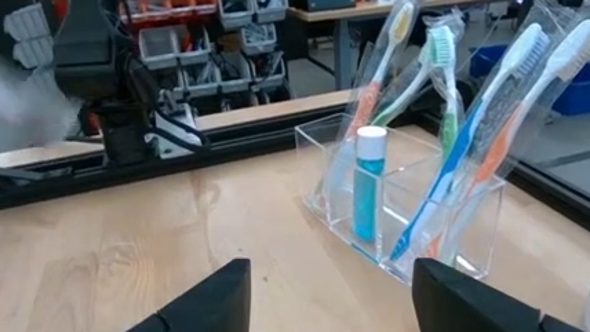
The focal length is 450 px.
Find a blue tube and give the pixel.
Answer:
[367,185]

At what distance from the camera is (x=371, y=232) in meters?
0.362

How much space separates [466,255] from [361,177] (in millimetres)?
104

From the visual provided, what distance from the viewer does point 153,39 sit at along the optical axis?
2.017 metres

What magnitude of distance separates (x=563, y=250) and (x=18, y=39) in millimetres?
2605

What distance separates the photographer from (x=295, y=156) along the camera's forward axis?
0.537 m

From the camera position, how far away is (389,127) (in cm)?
59.0

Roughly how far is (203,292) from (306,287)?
25.9cm

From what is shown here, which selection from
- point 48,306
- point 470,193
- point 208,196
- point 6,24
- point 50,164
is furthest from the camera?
point 6,24

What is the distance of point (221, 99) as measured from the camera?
7.090 ft

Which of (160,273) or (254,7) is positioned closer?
(160,273)

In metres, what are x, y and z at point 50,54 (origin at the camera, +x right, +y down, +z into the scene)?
(-1.249, -0.568, 2.284)

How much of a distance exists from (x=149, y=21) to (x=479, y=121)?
6.362 ft

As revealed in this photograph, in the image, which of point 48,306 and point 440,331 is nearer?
point 440,331

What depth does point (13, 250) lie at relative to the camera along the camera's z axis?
1.328 ft

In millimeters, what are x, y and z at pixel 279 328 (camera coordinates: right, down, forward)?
(-11, 111, 295)

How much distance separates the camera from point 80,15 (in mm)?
454

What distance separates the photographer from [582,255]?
1.106ft
